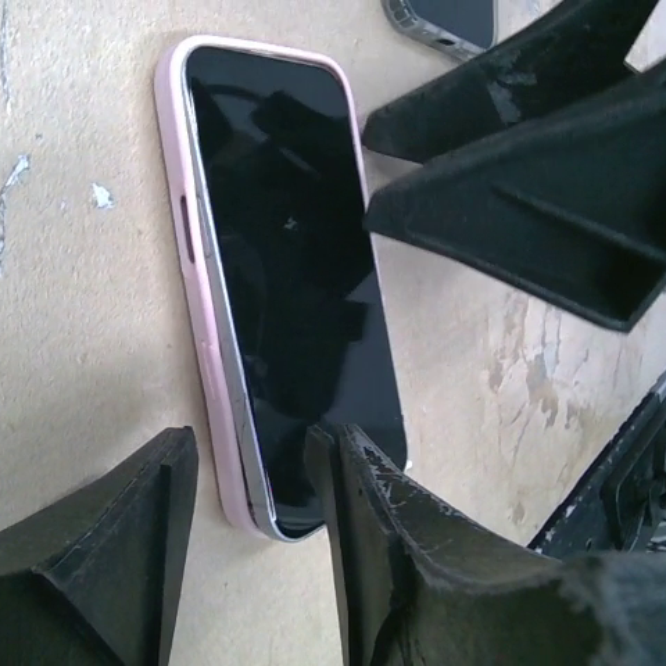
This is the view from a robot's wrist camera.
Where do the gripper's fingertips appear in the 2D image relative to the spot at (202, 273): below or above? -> below
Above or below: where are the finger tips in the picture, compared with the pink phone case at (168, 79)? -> below
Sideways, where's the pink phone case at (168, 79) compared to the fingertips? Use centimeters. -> 2.6 centimeters to the left
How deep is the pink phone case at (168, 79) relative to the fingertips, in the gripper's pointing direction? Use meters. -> 0.078 meters
